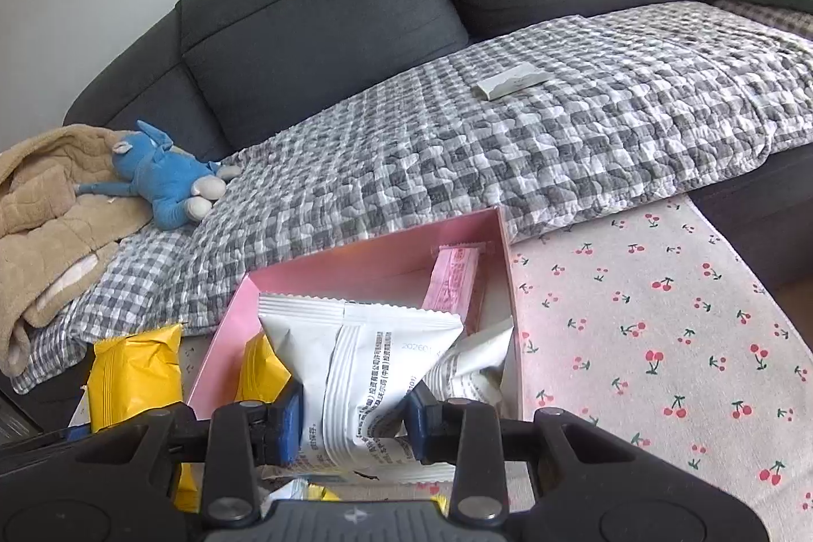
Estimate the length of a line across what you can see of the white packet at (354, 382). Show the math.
Real size ~ 5.4 cm
Edge pixels: (348, 470), (361, 304)
Size in the image = sqrt((361 - 348)**2 + (470 - 304)**2) = 167 px
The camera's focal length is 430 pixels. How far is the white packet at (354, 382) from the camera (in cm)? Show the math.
Distance = focal length * real size / size in the image = 430 * 5.4 / 167 = 13.9 cm
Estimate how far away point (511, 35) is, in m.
0.618
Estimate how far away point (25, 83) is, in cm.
105.8
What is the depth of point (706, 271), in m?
0.228
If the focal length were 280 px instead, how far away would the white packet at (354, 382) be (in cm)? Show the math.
Distance = focal length * real size / size in the image = 280 * 5.4 / 167 = 9.1 cm
